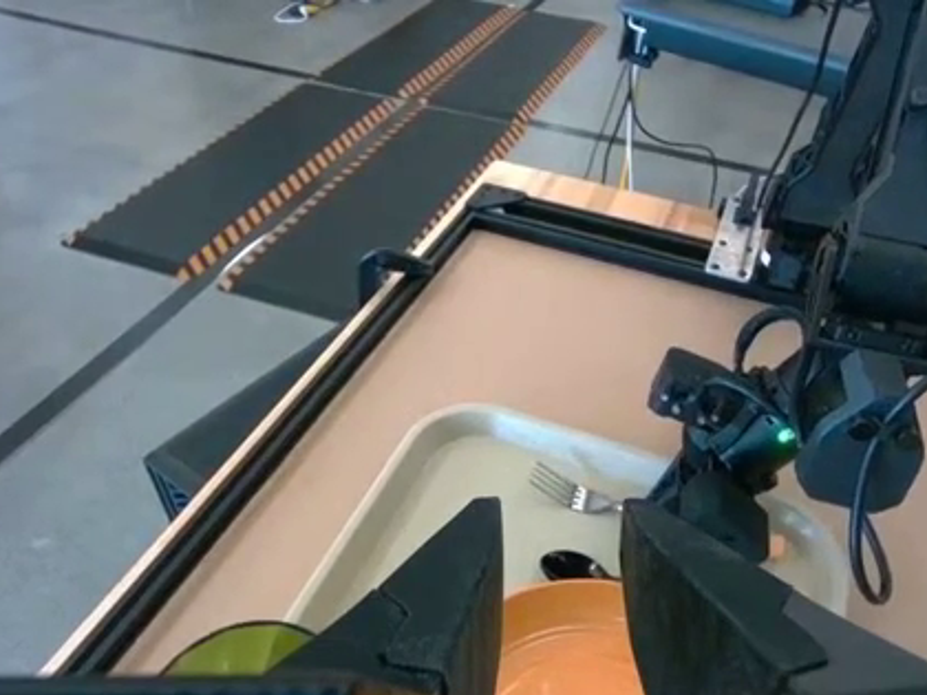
- Sideways and up-down adjustment to point the claw at the spoon at <568, 563>? In cm, please. Return JSON. Count right and down as positive.
- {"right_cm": 4.1, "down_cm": 24.0}
